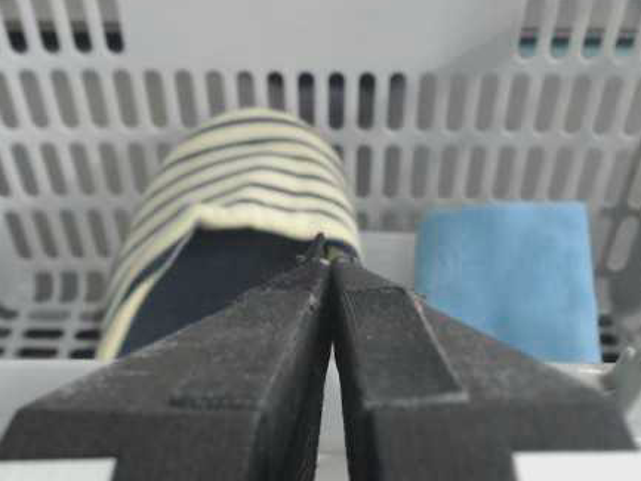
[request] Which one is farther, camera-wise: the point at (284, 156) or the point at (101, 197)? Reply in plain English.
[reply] The point at (101, 197) sits farther back.
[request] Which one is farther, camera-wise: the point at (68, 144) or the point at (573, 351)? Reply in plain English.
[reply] The point at (68, 144) sits farther back.
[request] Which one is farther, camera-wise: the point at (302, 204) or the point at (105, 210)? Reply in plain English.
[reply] The point at (105, 210) sits farther back.
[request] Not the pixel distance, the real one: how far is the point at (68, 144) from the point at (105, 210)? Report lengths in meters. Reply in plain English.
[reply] 0.045 metres or so.
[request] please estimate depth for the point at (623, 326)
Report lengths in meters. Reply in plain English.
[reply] The point at (623, 326) sits about 0.536 metres away.
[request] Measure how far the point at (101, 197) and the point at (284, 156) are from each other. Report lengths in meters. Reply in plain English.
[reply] Around 0.134 metres, point to point.
